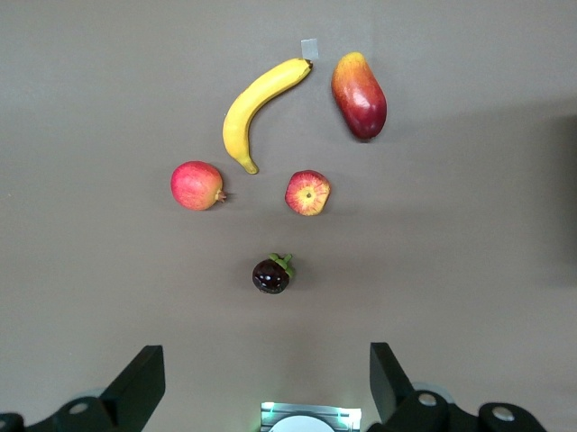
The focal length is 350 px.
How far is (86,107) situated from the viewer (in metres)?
0.57

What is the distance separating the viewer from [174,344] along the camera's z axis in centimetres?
67.1

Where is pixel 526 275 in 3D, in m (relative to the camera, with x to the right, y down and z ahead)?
(0.389, 0.093, 0.573)

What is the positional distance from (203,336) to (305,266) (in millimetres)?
243

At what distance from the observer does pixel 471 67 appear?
1.651 ft

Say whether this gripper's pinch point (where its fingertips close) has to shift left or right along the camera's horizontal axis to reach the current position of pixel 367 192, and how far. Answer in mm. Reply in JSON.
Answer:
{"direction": "right", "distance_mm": 133}

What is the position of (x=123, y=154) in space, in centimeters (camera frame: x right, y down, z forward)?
(-28.2, -11.0, 58.3)

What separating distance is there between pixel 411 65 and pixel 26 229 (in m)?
0.72

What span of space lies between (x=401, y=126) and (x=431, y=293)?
28.6 centimetres

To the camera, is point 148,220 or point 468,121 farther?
point 148,220

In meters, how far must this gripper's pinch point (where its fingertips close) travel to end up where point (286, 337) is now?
0.51

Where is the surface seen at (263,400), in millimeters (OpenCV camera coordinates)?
(-54, 356, 686)

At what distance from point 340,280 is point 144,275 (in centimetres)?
35.5

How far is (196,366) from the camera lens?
0.68m

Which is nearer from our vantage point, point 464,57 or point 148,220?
point 464,57

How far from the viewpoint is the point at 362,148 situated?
546mm

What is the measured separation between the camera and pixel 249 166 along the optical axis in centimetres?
55.4

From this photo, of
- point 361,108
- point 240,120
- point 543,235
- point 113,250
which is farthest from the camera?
point 113,250

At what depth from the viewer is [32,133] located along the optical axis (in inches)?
23.15

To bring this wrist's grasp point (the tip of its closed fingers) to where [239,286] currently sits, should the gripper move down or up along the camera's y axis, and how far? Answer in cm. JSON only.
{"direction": "down", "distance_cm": 5.8}

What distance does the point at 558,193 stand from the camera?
0.54 meters

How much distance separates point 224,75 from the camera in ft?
1.76

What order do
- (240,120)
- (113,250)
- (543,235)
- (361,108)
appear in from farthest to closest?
(113,250)
(543,235)
(240,120)
(361,108)

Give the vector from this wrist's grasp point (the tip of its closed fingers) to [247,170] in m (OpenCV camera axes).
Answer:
(-0.060, -0.141, 0.395)

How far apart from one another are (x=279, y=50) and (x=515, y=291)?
1.791ft

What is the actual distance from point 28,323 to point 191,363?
0.34 m
